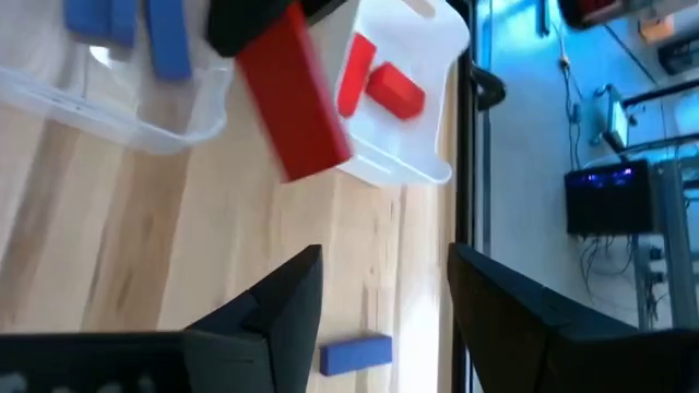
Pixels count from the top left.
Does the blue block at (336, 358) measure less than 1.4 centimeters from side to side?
no
